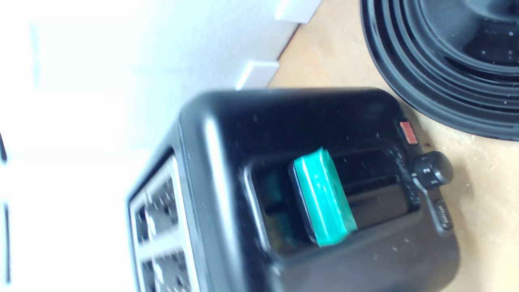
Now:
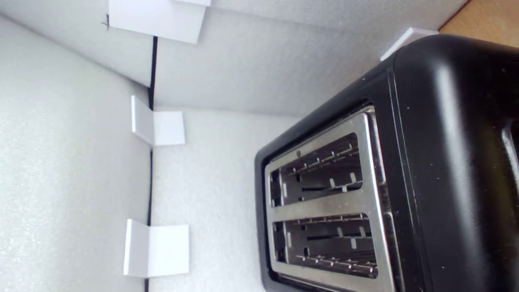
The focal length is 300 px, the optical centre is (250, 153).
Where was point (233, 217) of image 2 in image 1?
[106, 262]
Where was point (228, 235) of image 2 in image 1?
[101, 283]
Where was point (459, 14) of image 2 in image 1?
[289, 46]
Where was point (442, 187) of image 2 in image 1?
[214, 222]
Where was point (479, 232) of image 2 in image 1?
[238, 258]
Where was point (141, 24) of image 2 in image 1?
out of view
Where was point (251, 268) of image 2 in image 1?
out of view
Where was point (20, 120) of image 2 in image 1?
out of view
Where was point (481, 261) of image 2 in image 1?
[243, 283]
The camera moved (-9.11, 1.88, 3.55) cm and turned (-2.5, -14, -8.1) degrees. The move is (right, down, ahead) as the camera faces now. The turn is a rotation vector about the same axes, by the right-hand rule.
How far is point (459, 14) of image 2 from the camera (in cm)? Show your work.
In image 1: (289, 46)
Lens distortion: small
With the camera's turn undone = (289, 46) rotated by (2.5, 14, 8.1) degrees = (386, 35)
Disparity in x = 386 - 459 = -73 px
Pixels from centre = 386 - 250 = 136 px
Depth = (focal length × move right - pixels from centre × move ahead) / disparity = (300 × (-9.11) - 136 × 3.55) / (-73) = (-2733 - 482.8) / (-73) = -3215.8 / (-73) = 44.1 cm
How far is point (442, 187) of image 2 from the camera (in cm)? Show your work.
In image 1: (214, 222)
Lens distortion: small
With the camera's turn undone = (214, 222) rotated by (2.5, 14, 8.1) degrees = (279, 208)
Disparity in x = 279 - 442 = -163 px
Pixels from centre = 279 - 250 = 29 px
Depth = (focal length × move right - pixels from centre × move ahead) / disparity = (300 × (-9.11) - 29 × 3.55) / (-163) = (-2733 - 102.95) / (-163) = -2835.95 / (-163) = 17.4 cm
